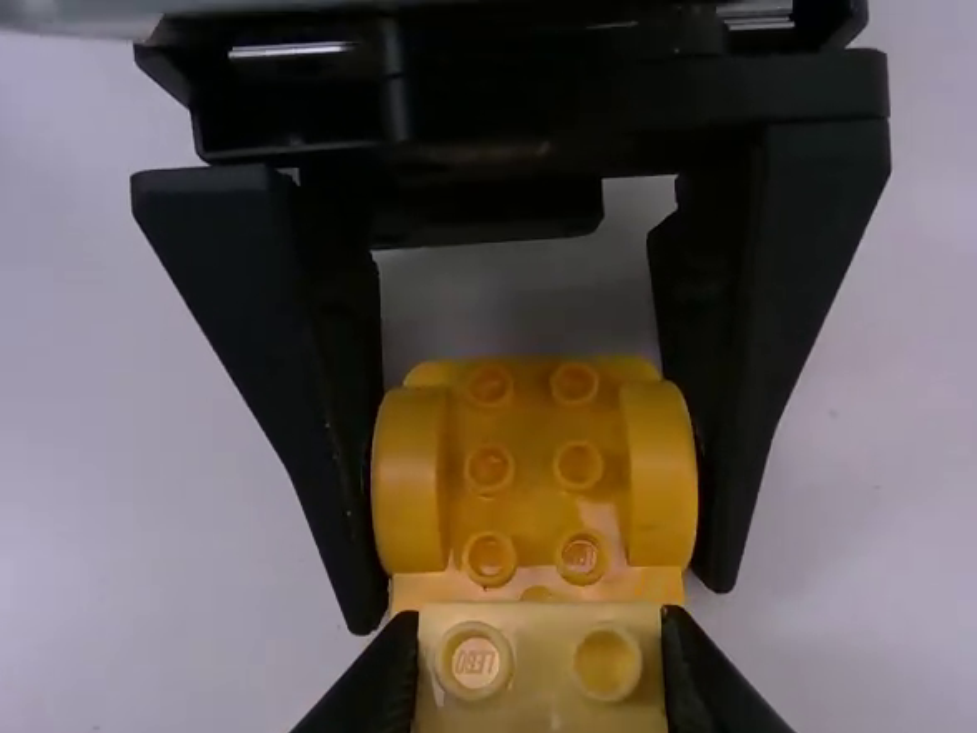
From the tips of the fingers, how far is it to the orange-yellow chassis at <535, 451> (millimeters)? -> Approx. 31 mm
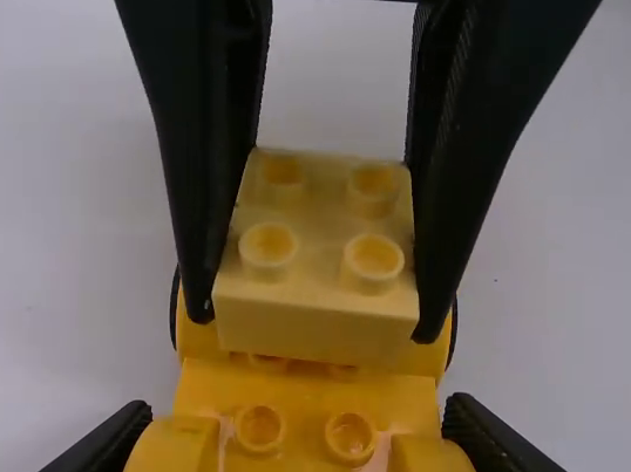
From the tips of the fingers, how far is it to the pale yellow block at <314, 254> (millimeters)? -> Approx. 40 mm
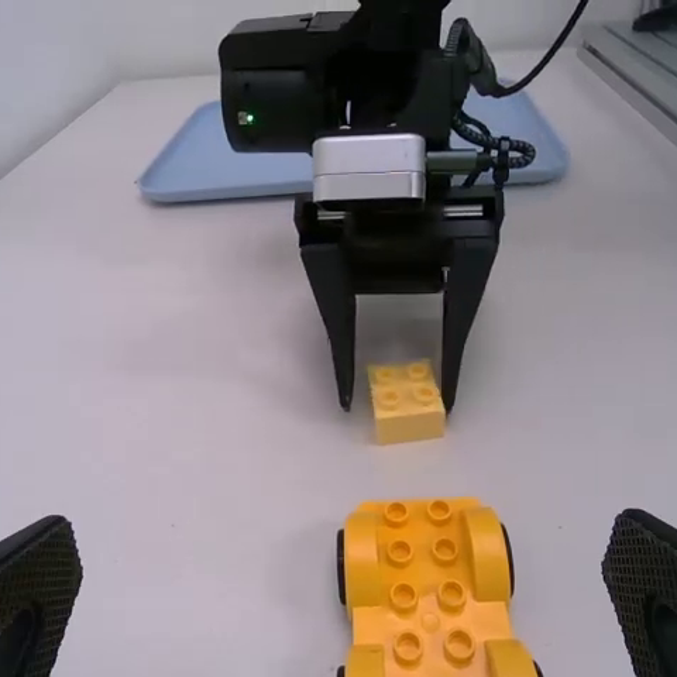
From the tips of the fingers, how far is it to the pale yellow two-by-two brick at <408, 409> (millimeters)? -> Approx. 163 mm
